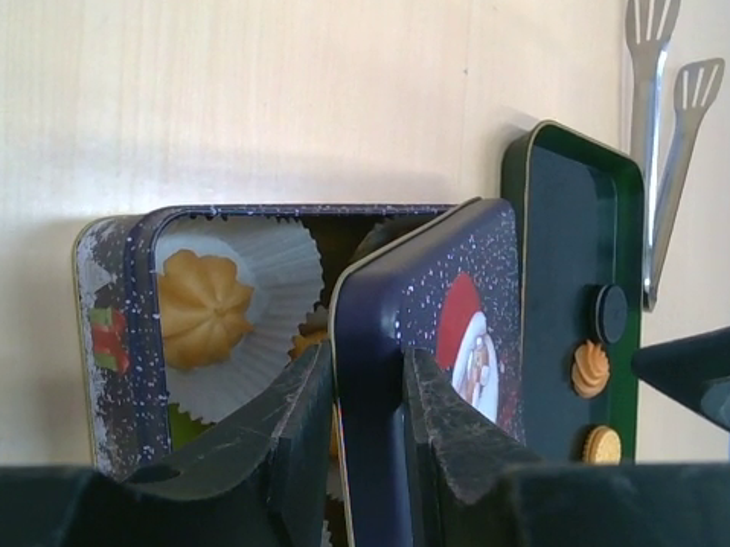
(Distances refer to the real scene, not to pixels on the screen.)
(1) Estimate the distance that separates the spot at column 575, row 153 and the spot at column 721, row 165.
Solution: approx. 0.39 m
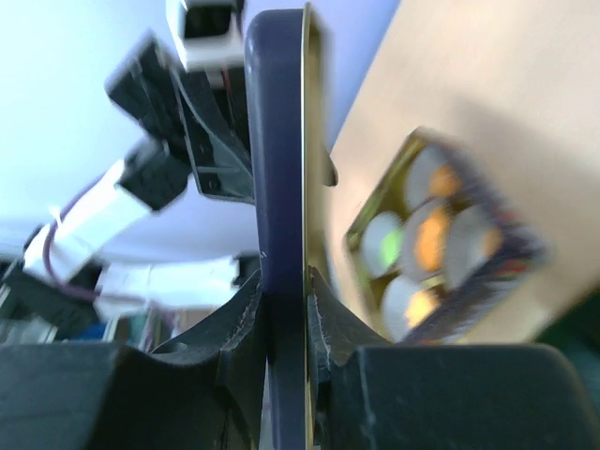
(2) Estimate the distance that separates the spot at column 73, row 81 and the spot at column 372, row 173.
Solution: approx. 0.50 m
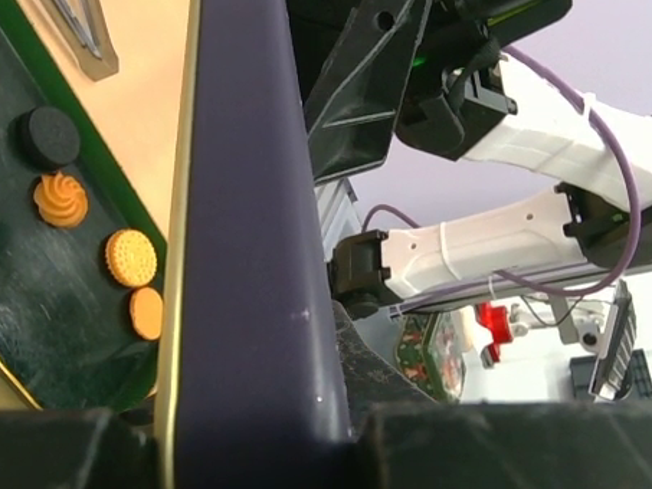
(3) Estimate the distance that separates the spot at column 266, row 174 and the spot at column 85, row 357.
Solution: approx. 0.38 m
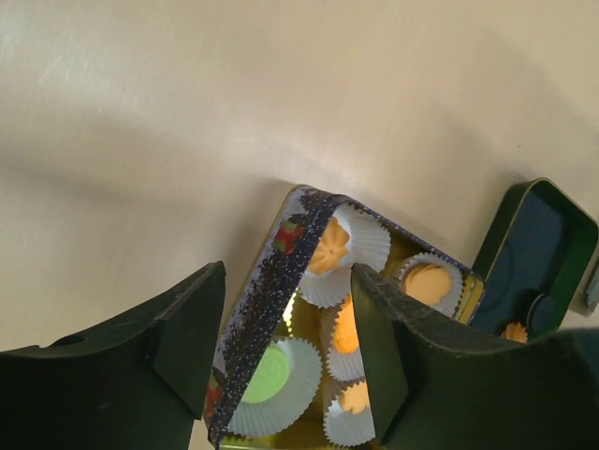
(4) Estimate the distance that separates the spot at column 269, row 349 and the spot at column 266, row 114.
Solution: approx. 0.15 m
